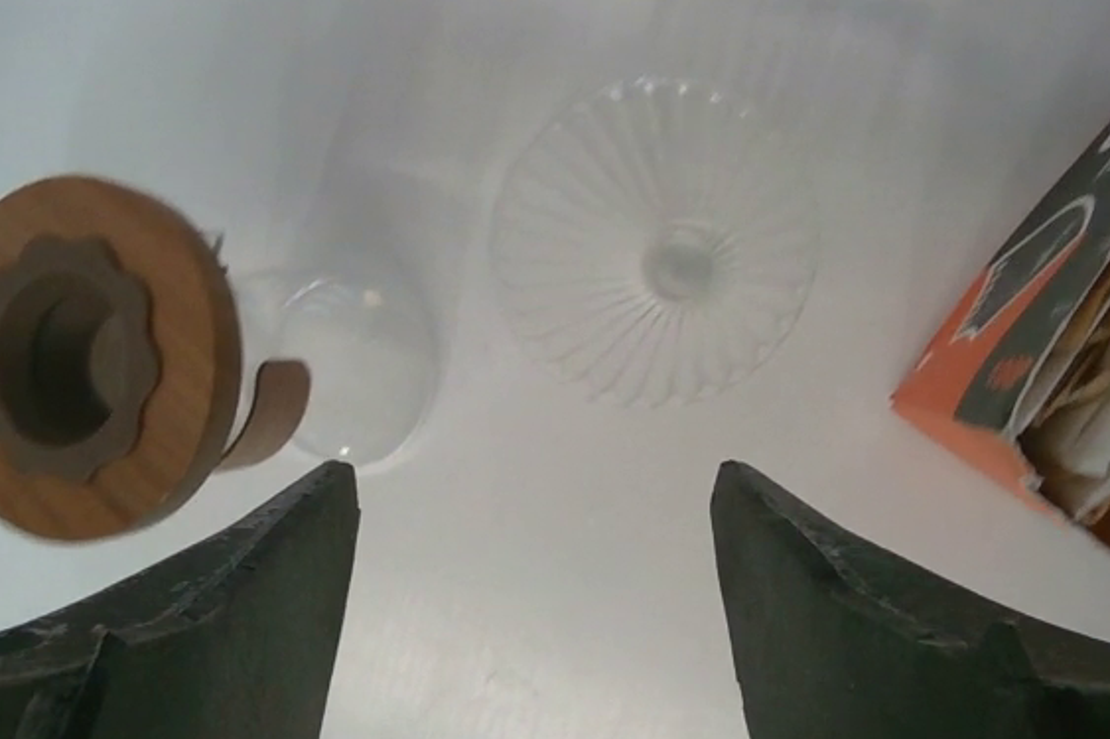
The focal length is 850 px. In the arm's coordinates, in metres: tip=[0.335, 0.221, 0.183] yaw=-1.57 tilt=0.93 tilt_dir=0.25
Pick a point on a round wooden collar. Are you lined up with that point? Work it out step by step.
Round wooden collar: at (85, 324)
Going straight down, the gripper lands at: (683, 427)
Offset right in the image ≈ -0.148 m
Offset up in the image ≈ 0.033 m
Image right, in the arm's axes = (cos(yaw), sin(yaw)) = (cos(-1.57), sin(-1.57)) = (0.001, -1.000)
Image up, in the arm's axes = (-sin(yaw), cos(yaw)) = (1.000, 0.001)
Move = offset right × image right + offset up × image up = -0.148 × (0.001, -1.000) + 0.033 × (1.000, 0.001) = (0.033, 0.148) m
Target = tip + move = (0.335, 0.221) + (0.033, 0.148) = (0.368, 0.369) m
Distance to move = √(0.033² + 0.148²) = 0.152 m
Lined up (within 0.02 m)? 0.152 ≥ 0.02, so no
